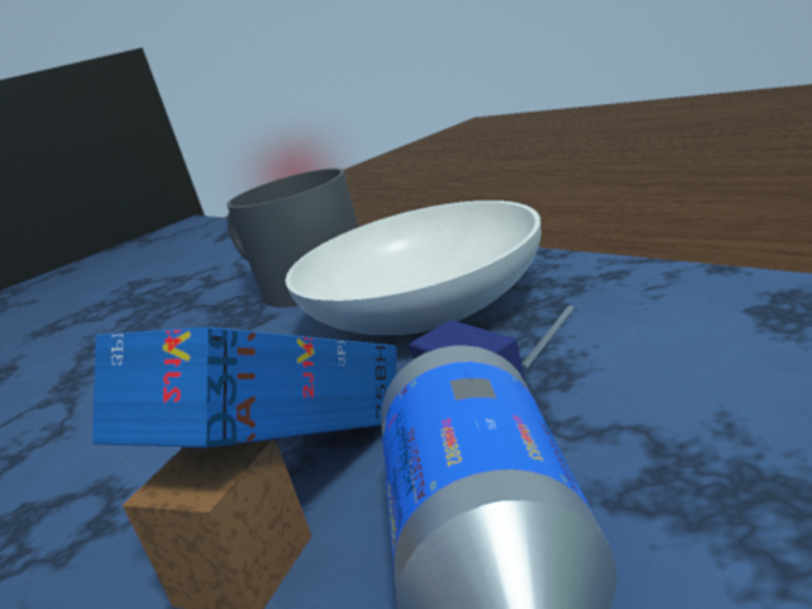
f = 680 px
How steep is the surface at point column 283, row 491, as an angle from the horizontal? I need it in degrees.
90 degrees.
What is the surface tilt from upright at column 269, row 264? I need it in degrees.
2 degrees.
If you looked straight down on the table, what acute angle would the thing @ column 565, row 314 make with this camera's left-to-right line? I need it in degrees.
57 degrees.
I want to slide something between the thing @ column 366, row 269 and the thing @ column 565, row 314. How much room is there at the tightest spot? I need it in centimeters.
3.4 centimetres.
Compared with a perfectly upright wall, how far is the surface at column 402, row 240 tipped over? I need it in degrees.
34 degrees.
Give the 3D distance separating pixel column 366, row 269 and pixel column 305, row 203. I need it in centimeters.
6.8 centimetres.
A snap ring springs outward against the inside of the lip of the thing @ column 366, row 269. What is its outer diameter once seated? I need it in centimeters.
16.6 centimetres.
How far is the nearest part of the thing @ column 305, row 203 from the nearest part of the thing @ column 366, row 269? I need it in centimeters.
1.7 centimetres.
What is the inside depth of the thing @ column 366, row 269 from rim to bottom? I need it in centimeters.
4.5 centimetres.
